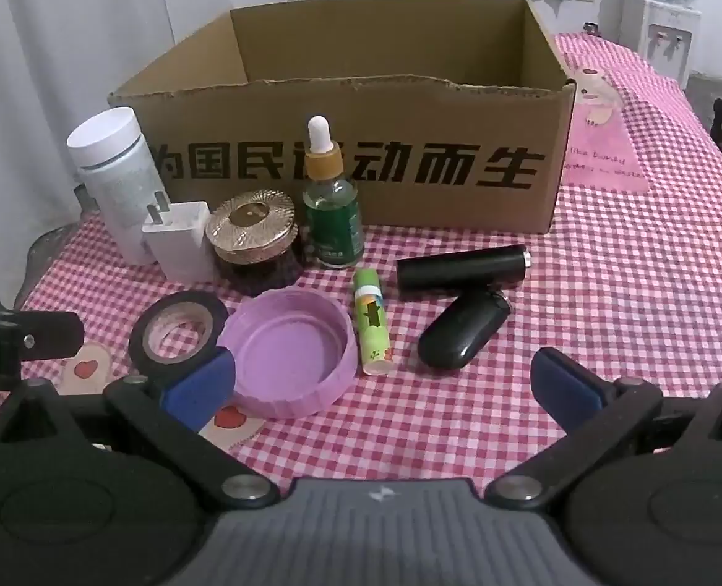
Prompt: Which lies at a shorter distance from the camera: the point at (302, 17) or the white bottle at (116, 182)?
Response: The white bottle at (116, 182)

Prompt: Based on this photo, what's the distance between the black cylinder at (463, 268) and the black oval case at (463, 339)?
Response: 4.6 centimeters

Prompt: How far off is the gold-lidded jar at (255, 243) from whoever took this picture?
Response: 25.6 centimeters

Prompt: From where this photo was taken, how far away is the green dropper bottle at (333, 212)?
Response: 26.1 centimeters

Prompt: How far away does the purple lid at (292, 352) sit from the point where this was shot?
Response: 25.3 centimeters

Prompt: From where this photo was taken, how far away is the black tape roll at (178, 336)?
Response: 26.4 centimeters

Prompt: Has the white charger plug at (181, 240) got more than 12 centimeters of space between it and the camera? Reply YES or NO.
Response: YES

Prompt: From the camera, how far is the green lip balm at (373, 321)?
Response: 24.7 centimeters

